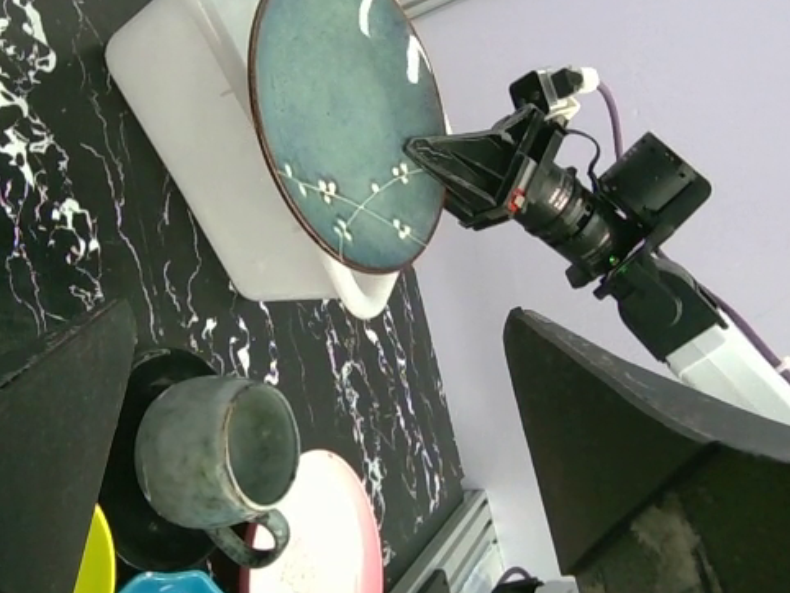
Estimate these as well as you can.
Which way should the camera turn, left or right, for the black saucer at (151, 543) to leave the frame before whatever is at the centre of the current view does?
Right

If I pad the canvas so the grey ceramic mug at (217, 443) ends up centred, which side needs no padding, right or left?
Right

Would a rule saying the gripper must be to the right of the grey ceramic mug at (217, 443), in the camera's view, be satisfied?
Yes

